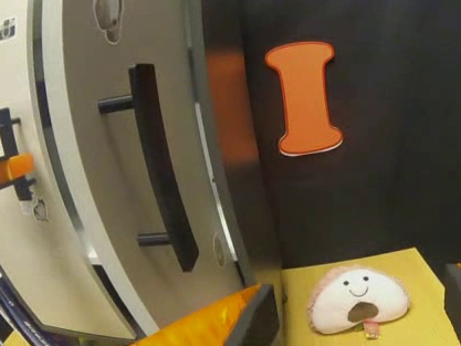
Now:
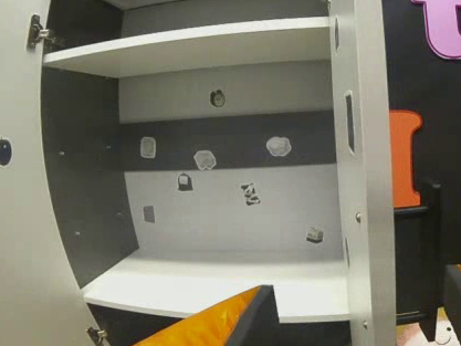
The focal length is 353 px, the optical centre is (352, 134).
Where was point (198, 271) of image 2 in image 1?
hidden
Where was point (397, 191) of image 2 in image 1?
[308, 126]
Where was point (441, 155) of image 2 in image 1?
[357, 86]
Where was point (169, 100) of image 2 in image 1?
hidden
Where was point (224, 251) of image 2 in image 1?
hidden
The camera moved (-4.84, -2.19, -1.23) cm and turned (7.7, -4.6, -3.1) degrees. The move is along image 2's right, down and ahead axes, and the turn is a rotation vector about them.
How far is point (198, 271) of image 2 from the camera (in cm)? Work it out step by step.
Same point in image 1: hidden, so can't triangulate
Depth by eye ~ 19.7 cm
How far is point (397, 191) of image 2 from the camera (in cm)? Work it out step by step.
Same point in image 1: (308, 126)
Lens distortion: too large to triangulate
Depth by eye ~ 28.9 cm
